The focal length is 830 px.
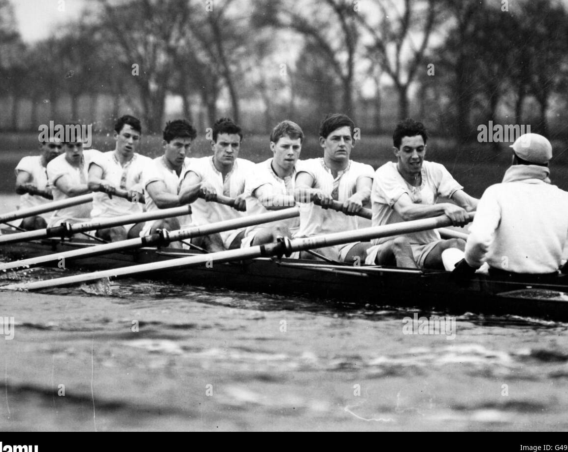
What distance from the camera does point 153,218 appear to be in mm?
5492

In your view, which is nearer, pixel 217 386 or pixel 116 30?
pixel 217 386

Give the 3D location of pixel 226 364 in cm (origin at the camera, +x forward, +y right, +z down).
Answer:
(411, -29, 68)

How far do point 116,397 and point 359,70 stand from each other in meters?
2.30

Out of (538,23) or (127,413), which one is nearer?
(127,413)

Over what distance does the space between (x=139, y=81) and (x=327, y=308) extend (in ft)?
6.07

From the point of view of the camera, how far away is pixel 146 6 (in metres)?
4.91

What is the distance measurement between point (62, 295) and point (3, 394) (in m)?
1.29

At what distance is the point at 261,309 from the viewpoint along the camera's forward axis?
15.8ft

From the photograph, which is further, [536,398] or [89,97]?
[89,97]

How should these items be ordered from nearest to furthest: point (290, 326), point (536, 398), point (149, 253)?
point (536, 398)
point (290, 326)
point (149, 253)

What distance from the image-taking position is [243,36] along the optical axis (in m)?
4.87

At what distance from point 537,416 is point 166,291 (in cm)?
257

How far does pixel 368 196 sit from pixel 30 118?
2137mm

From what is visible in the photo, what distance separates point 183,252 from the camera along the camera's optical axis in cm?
545

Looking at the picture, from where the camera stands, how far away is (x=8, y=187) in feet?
18.4

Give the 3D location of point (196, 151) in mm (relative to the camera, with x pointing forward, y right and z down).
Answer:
(5603, -593, -506)

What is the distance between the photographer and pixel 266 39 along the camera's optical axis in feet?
15.9

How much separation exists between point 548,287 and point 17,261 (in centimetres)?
330

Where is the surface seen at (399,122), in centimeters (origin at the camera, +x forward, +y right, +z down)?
(467, 65, -58)

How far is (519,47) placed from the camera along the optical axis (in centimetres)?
456

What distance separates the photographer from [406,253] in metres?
4.52

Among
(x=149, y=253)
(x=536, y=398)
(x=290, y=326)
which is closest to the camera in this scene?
(x=536, y=398)
